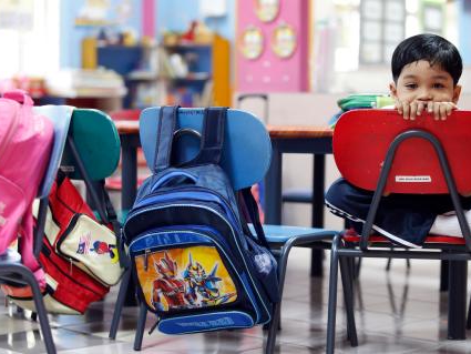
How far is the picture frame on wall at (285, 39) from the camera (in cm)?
725.0
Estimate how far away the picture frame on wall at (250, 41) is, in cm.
745.7
